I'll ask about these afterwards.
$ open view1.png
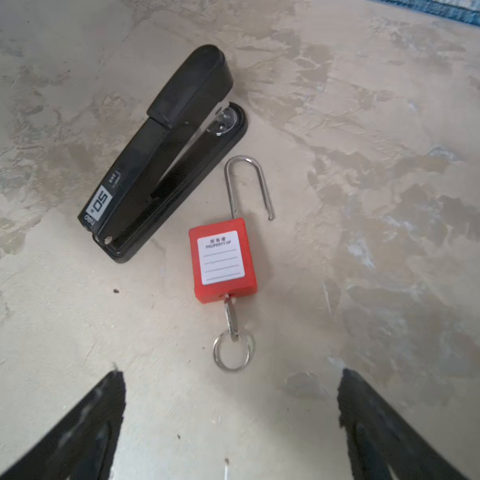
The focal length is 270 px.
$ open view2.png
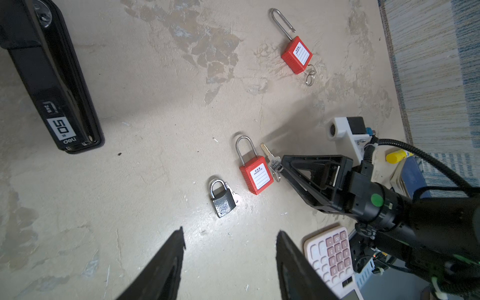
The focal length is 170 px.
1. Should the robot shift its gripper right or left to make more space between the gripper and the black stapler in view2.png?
Right
